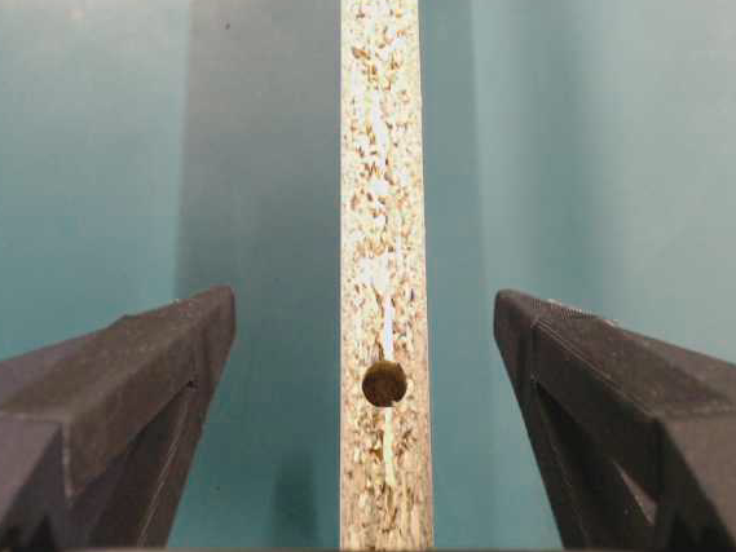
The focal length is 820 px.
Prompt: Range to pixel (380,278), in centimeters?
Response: 14.3 cm

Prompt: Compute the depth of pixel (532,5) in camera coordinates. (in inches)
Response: 8.5 in

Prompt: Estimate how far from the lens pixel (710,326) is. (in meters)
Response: 0.195 m

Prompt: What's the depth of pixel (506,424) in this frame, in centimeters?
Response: 18.7 cm

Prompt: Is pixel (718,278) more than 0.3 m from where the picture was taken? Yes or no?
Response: no

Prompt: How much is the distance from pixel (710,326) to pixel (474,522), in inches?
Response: 2.8 in

